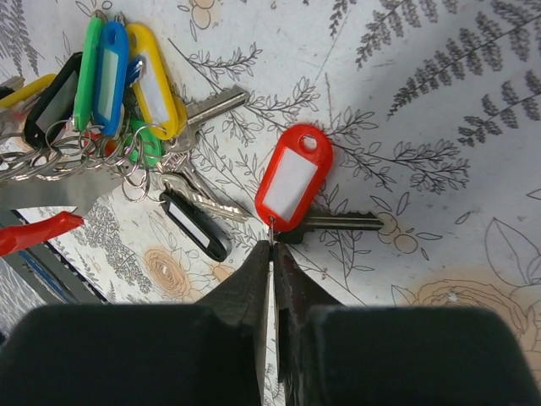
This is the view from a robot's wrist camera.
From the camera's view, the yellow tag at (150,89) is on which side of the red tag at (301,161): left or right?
left
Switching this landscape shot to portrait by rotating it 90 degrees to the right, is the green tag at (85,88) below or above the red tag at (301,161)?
above
